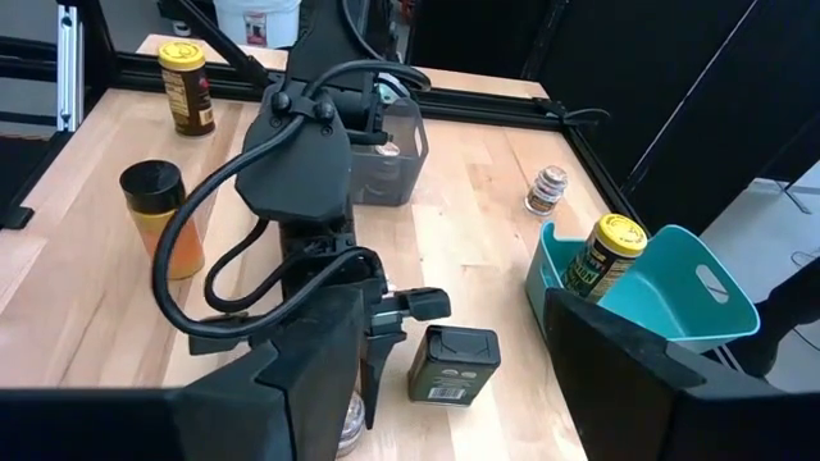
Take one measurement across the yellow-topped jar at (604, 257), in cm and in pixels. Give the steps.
Actual size ≈ 4.4 cm
Endpoints: (585, 245), (624, 271)
Size in the image = √((624 − 585)² + (271 − 245)²) = 47 px
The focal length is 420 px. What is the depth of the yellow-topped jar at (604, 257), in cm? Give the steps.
Depth = focal length × actual size / size in the image = 420 × 4.4 / 47 = 39.3 cm
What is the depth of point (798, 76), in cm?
133.4
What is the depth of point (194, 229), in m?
0.383
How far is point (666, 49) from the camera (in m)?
1.264
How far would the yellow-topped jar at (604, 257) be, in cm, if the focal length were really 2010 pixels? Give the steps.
Depth = focal length × actual size / size in the image = 2010 × 4.4 / 47 = 188.2 cm
